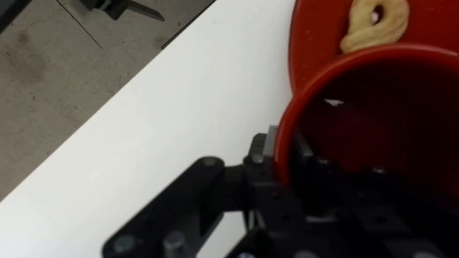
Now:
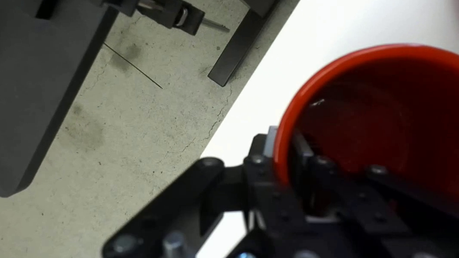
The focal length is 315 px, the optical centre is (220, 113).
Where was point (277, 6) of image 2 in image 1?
hidden
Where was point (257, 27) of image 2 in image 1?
hidden
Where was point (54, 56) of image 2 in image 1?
out of view
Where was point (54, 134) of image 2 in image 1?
out of view
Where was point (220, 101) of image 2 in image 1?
hidden
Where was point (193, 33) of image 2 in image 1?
[111, 21]
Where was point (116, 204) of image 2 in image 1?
[40, 142]
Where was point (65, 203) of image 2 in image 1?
out of view
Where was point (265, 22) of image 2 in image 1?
hidden
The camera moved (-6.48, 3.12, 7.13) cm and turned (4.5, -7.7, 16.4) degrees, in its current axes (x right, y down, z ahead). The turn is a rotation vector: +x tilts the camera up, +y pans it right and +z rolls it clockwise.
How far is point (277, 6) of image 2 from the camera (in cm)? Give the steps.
Same point in image 1: hidden, so can't triangulate
Depth by eye ≈ 109.4 cm
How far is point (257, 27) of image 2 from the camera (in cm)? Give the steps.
Same point in image 1: hidden, so can't triangulate
Depth by eye ≈ 107.5 cm
